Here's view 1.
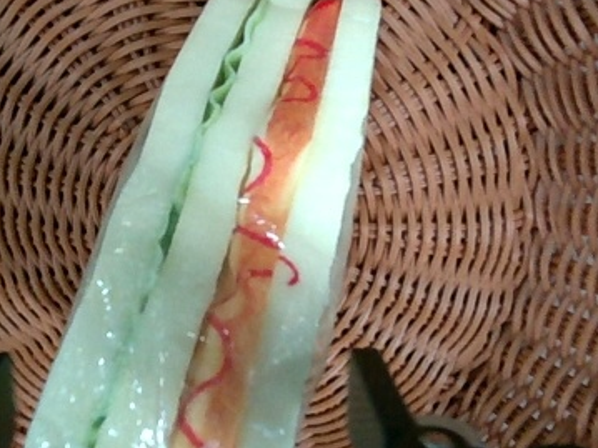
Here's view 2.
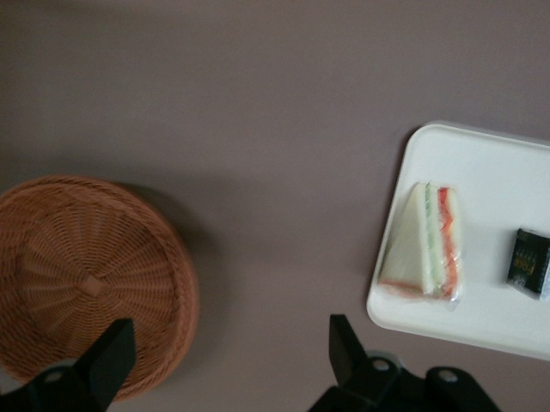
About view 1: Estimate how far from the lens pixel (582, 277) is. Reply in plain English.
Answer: Maybe 0.208 m.
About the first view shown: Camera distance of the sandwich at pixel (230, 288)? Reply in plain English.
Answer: I'd estimate 0.137 m.
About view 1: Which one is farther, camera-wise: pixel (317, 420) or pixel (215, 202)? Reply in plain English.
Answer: I'd go with pixel (317, 420).
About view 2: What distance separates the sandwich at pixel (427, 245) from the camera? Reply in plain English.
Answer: It's 0.366 m away.
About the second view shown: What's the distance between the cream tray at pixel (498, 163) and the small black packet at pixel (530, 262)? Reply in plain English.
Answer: 0.122 m or so.
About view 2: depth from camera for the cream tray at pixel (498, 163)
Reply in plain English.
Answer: I'd say 0.405 m.
